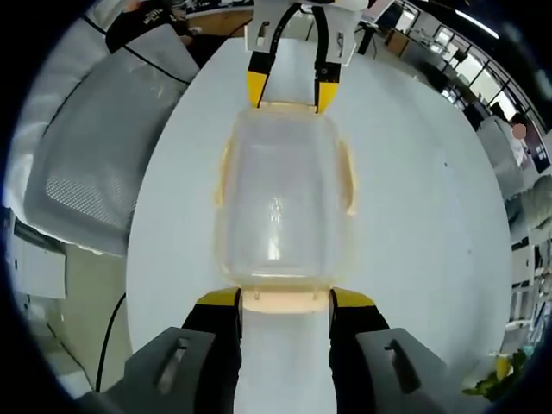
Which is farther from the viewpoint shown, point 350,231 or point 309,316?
point 350,231

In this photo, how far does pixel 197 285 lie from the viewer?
0.579 feet

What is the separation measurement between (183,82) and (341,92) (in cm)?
35.1

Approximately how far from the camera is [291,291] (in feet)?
0.372

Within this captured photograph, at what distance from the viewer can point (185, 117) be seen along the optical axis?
0.252 metres

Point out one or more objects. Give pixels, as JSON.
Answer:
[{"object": "chair", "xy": [96, 155]}, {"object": "container", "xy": [284, 207]}]

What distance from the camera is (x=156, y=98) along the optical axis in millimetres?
238

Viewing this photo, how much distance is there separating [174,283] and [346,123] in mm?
351

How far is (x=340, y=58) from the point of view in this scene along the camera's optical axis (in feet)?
0.387

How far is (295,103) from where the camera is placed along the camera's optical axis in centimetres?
28.4

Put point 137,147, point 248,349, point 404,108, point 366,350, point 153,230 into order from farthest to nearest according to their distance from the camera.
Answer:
point 404,108, point 137,147, point 153,230, point 248,349, point 366,350

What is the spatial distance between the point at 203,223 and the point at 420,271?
0.312 m

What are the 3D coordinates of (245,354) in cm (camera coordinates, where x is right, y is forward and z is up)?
(-4.2, 15.6, -16.4)

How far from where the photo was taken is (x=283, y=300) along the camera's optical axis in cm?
11.2

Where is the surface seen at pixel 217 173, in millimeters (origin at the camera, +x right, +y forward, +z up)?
(-83, 223, 47)

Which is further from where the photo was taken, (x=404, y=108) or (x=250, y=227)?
(x=404, y=108)

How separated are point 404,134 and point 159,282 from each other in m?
0.498

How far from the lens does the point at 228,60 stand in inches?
13.07
